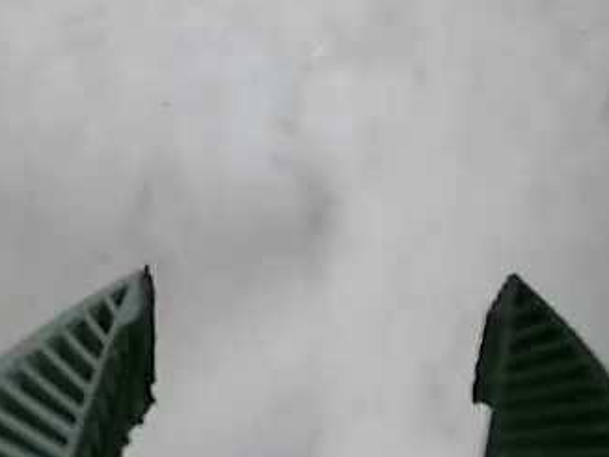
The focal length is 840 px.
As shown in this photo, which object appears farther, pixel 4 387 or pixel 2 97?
pixel 2 97

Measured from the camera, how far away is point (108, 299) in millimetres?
117

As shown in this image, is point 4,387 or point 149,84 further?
point 149,84

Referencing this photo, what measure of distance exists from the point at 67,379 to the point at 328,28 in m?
0.08

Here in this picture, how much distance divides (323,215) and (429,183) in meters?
0.02

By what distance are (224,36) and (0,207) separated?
0.167ft

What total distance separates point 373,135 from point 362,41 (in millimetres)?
16

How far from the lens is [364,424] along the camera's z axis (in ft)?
0.50

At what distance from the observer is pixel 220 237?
149 mm

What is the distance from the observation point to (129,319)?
4.48 inches

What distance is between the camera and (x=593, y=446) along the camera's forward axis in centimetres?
9.5

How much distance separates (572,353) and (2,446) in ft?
0.22

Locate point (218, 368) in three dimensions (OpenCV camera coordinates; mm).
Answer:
(-15, 24, 151)

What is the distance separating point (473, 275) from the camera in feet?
0.50

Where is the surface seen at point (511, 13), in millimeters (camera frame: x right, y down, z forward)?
(35, -37, 148)

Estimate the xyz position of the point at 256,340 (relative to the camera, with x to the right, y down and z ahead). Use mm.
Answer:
(-9, 19, 151)

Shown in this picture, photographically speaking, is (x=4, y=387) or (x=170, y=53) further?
(x=170, y=53)

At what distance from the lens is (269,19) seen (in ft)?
0.48

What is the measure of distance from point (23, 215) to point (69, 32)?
0.03m

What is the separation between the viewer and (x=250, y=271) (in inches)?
5.90

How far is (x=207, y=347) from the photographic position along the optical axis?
0.494ft
